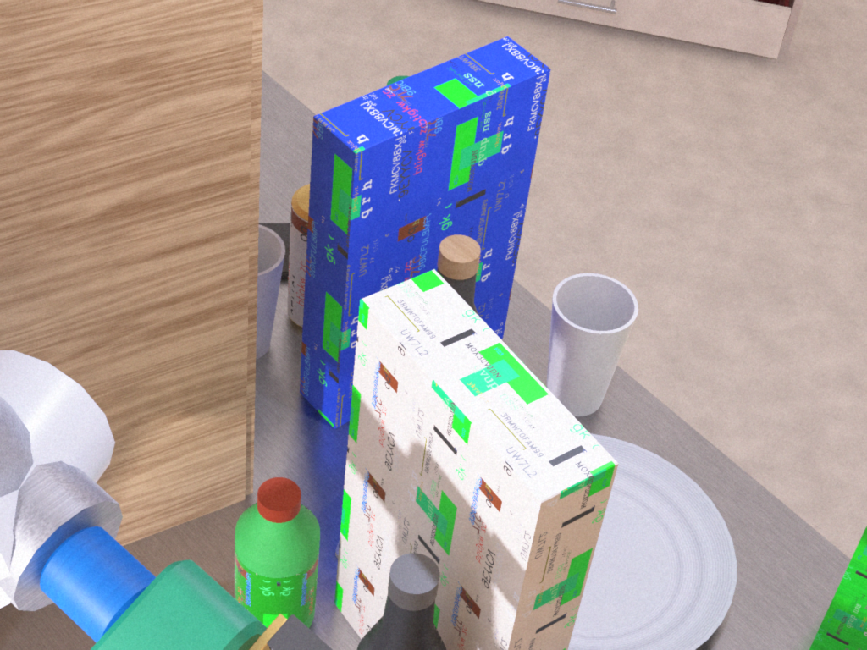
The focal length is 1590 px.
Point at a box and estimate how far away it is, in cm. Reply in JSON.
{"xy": [416, 196], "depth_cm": 119.9}
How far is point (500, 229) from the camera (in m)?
1.31
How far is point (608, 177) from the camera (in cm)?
277.8
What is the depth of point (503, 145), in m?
1.23
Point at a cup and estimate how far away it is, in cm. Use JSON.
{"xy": [583, 349], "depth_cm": 129.4}
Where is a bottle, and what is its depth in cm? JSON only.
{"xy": [277, 554], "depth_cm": 110.4}
